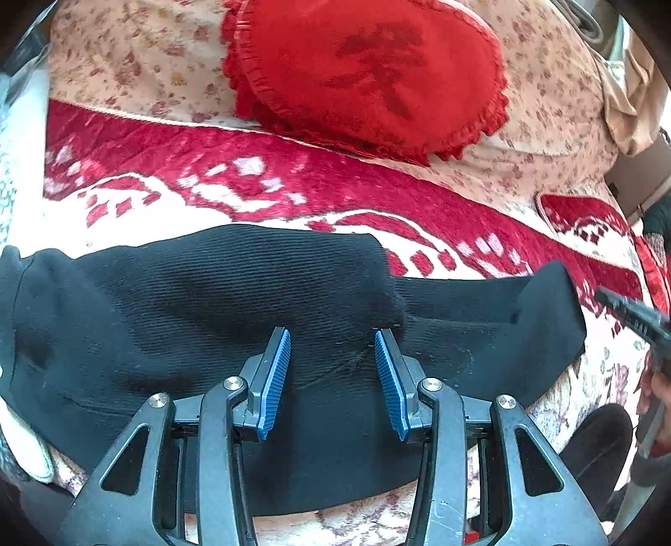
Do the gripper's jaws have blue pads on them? Yes, both have blue pads.
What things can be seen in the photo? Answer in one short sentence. A dark garment, a red frilled cushion, patterned bedding, gripper jaws and part of a person's hand are in view.
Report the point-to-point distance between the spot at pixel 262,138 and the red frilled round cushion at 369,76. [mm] 143 millimeters
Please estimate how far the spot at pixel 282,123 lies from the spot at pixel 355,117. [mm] 96 millimeters
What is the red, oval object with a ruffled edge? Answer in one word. Cushion
